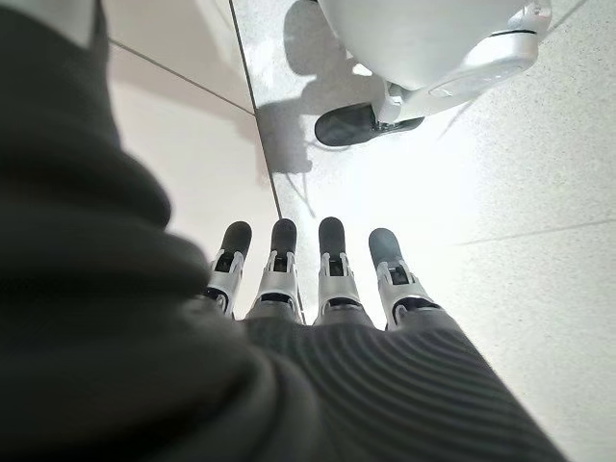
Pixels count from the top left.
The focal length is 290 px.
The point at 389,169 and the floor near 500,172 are 16.3 cm apart.
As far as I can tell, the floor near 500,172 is 43.5 cm from the camera.
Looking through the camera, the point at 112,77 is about 17.9 cm away.
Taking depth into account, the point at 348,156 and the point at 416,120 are 11.0 cm apart.
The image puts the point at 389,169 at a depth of 46.8 cm.
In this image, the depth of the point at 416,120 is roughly 43.1 cm.
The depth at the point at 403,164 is 46.2 cm.
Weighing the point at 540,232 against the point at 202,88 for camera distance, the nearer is the point at 202,88.
